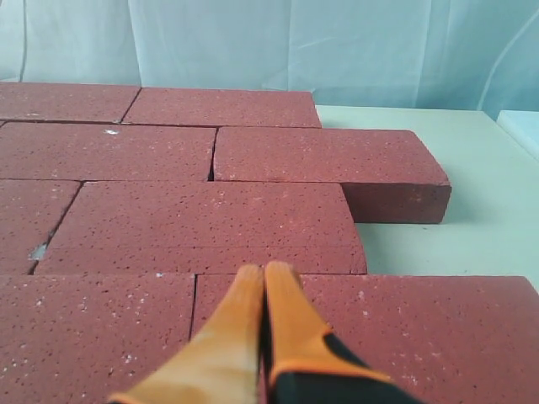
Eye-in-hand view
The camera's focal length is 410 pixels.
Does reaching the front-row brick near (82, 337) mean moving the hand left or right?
Left.
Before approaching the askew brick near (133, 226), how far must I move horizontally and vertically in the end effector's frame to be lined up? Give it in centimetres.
Left: 10.5 cm; down: 7.7 cm.
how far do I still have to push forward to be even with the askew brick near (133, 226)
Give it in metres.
Approximately 0.201 m.
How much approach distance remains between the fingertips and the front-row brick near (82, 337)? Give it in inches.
Approximately 4.0 in.
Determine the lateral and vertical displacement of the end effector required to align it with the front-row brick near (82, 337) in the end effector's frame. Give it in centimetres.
Left: 10.8 cm; down: 10.0 cm.
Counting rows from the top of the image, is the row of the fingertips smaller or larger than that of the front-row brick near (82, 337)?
Smaller.
